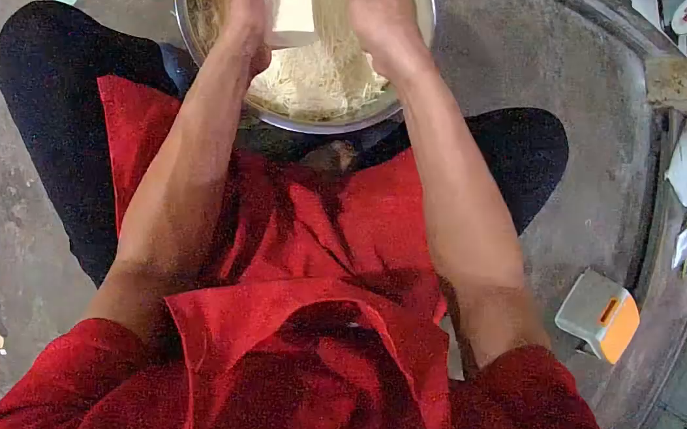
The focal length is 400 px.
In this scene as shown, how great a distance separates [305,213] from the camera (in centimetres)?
49.9

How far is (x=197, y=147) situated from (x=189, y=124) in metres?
0.026

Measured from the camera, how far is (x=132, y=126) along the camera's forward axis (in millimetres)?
357

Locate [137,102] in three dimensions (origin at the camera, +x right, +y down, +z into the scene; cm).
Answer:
(-21.6, -11.6, 37.3)

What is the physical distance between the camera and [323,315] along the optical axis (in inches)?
9.86

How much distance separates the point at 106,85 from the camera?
338mm

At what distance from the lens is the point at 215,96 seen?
37.7 centimetres

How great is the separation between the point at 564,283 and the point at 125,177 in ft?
4.444

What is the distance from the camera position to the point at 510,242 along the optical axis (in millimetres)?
378

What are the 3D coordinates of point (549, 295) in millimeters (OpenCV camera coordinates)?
(720, 299, 1239)

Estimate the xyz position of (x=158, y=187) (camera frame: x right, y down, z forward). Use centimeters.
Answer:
(-17.6, -2.3, 35.5)

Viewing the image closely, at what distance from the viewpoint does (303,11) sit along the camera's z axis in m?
0.400

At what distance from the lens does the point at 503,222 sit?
0.383 metres

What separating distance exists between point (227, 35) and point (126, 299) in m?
0.275

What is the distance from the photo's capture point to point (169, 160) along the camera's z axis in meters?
0.362
